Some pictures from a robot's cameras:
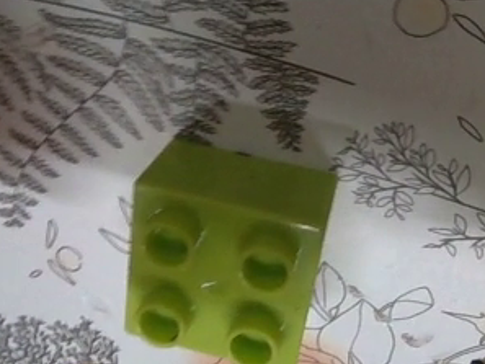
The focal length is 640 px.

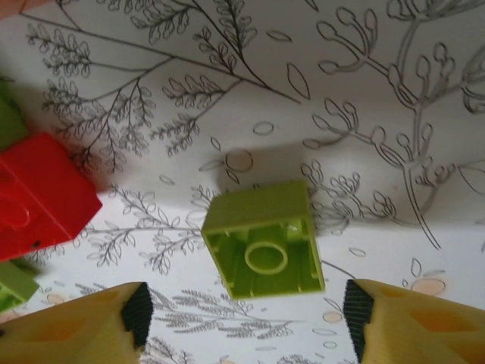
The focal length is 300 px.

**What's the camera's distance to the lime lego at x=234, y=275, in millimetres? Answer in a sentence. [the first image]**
The camera's distance to the lime lego at x=234, y=275 comes out to 104 mm.

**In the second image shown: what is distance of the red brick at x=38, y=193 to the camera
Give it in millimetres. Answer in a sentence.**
From where the picture was taken, the red brick at x=38, y=193 is about 86 mm away.

